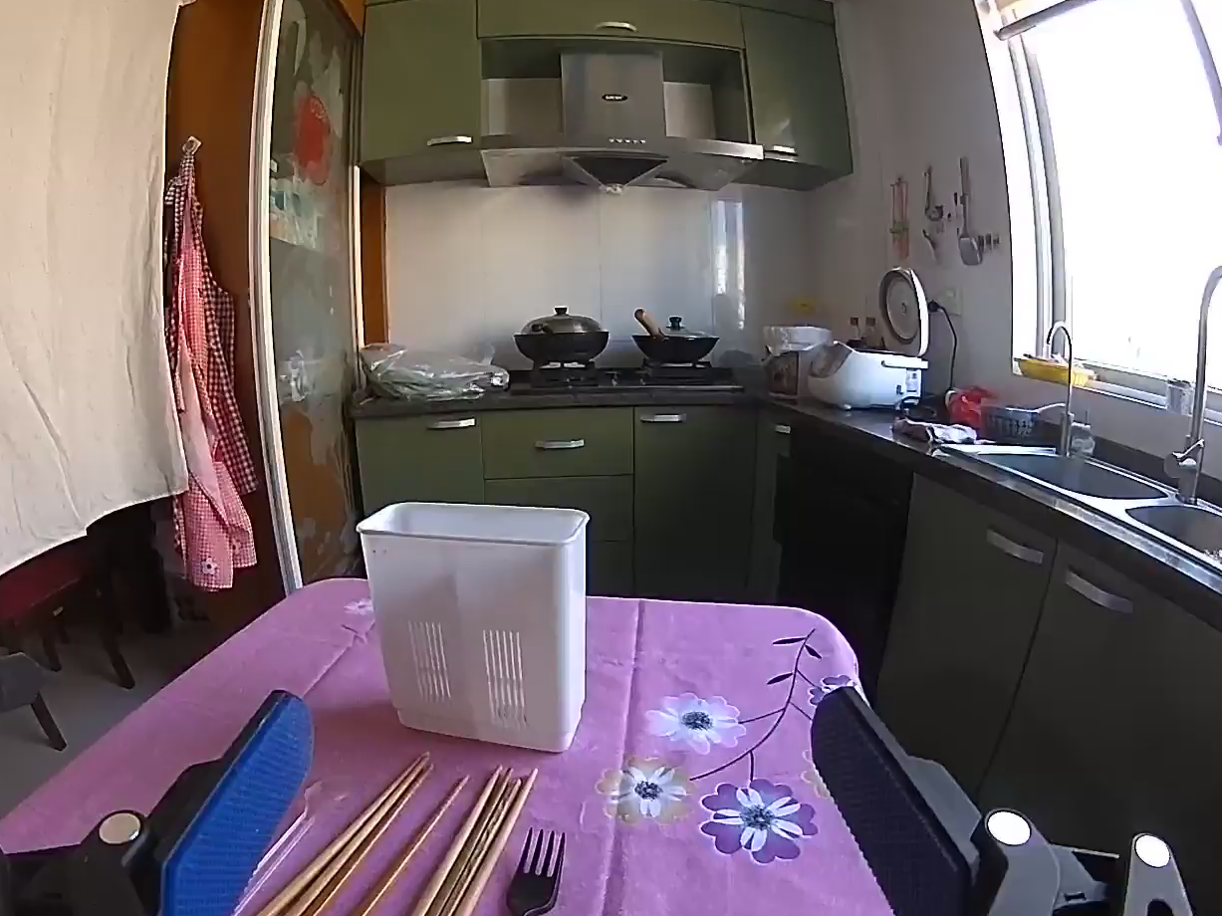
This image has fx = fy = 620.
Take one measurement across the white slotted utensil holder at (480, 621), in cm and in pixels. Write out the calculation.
True size ≈ 16.5 cm
Edges: (469, 739), (474, 505)
Size in pixels = √((474 − 469)² + (739 − 505)²) = 234 px
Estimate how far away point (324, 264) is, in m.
1.608
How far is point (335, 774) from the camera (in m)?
0.380
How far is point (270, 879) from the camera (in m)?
0.283
